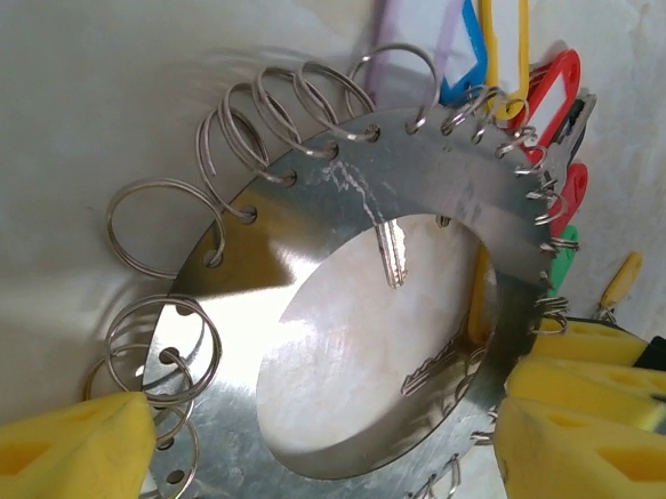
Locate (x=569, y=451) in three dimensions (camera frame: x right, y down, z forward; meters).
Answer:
(0.036, 0.031, 0.069)

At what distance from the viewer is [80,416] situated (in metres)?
0.08

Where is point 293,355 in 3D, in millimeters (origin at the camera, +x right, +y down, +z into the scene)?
(-11, 30, 125)

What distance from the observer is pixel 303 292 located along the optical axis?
0.400 feet

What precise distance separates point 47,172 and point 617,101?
0.755 ft

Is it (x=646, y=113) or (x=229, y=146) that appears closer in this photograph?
(x=229, y=146)

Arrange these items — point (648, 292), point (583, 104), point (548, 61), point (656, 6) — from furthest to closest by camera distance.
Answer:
1. point (648, 292)
2. point (656, 6)
3. point (583, 104)
4. point (548, 61)

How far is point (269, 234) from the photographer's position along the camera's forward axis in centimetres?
9.7

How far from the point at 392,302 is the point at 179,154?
0.08 m

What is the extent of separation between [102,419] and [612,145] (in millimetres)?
238

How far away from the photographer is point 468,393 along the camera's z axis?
0.528ft

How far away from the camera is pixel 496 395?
0.554ft

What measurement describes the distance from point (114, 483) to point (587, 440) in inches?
3.19

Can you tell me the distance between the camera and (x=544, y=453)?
76mm

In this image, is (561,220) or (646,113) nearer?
(561,220)

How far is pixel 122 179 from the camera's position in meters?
0.09

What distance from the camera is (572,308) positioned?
240mm

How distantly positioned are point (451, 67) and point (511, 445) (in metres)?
0.10

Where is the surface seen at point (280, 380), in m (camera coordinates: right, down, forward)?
(-0.015, 0.037, 0.125)

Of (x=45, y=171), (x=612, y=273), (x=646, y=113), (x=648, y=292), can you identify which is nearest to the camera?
(x=45, y=171)

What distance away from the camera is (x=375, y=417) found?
0.16 metres

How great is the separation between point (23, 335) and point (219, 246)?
40 millimetres

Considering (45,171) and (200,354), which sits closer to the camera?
(45,171)
